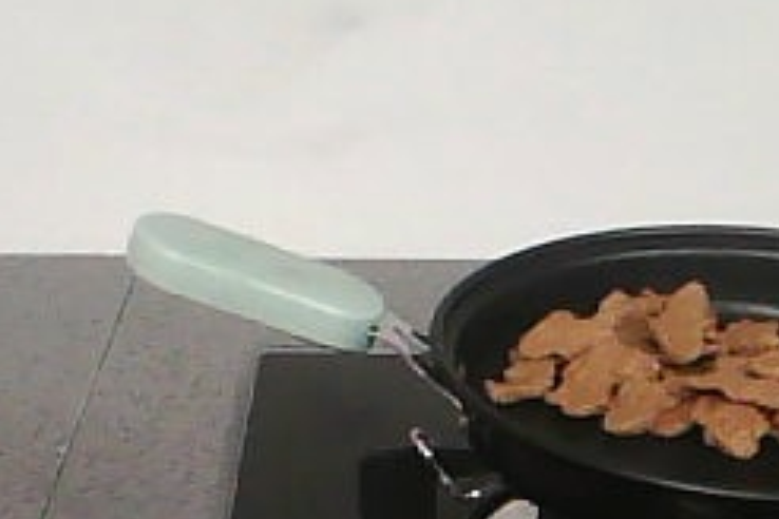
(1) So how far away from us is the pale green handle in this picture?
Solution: I'd say 37.3 cm.
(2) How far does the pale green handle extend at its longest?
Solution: About 6.4 cm, I think.
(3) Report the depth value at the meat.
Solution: Around 40.5 cm.
